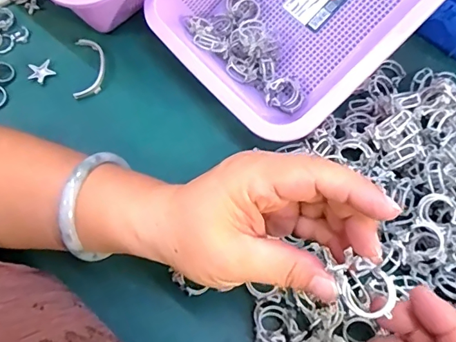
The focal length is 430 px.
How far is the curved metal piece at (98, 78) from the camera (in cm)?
40.5
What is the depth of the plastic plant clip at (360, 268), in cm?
20.7
